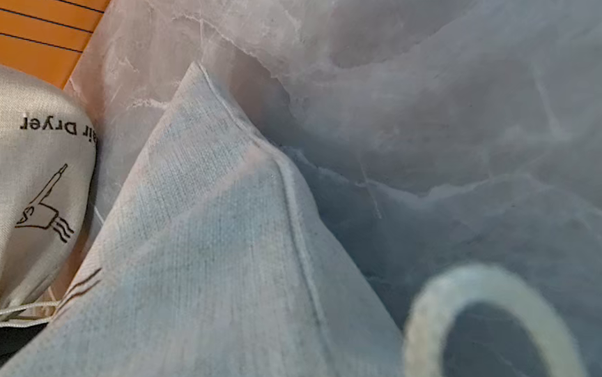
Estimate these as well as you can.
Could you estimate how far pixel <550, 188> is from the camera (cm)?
Close to 15.4 cm.

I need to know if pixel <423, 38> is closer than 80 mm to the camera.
Nope

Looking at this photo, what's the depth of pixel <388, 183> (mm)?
Roughly 193 mm.

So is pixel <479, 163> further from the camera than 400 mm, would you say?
Nope

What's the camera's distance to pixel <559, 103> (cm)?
It's roughly 15.2 cm from the lens.

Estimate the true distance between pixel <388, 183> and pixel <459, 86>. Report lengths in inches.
Straight line: 1.7 in.

